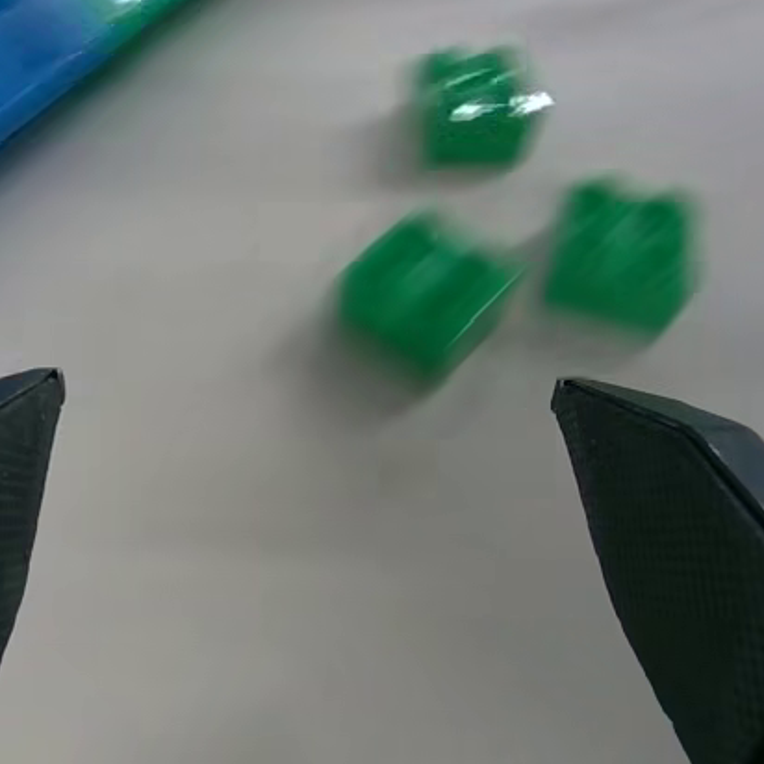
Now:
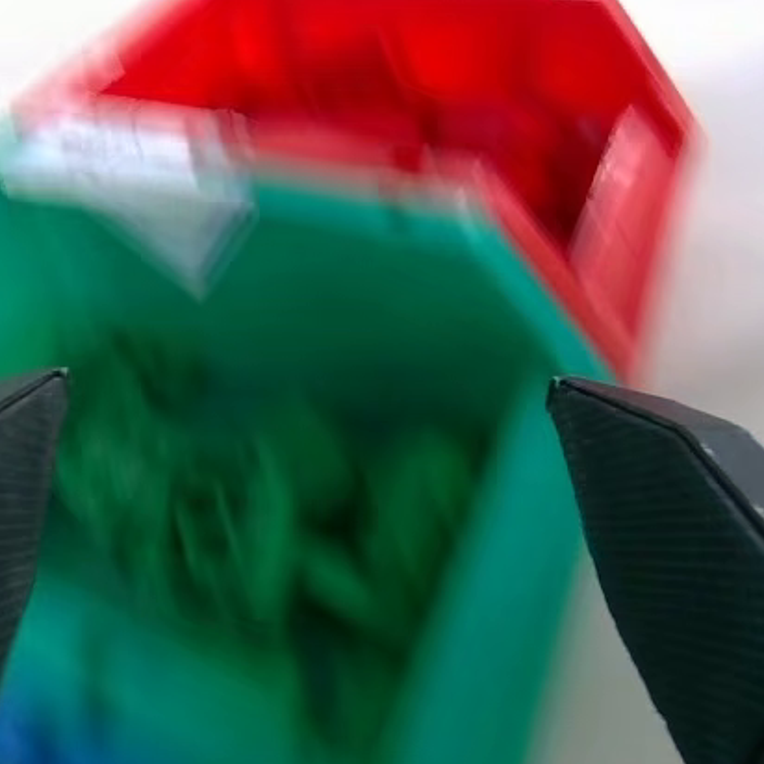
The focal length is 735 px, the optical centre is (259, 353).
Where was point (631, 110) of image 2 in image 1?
out of view
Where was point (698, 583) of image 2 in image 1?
on the gripper
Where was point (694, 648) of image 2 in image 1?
on the gripper
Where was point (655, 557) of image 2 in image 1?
on the gripper
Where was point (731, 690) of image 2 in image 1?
on the gripper
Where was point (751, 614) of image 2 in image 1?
on the gripper
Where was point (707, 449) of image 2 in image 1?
on the gripper
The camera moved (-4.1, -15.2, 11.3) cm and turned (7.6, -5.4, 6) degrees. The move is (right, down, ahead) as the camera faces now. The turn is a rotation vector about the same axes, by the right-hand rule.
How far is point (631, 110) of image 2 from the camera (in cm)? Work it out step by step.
In image 1: out of view, so can't triangulate
Depth ≈ 23.5 cm
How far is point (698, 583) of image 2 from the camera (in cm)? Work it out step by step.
In image 1: it moves with the camera, so can't triangulate
Depth ≈ 6.9 cm
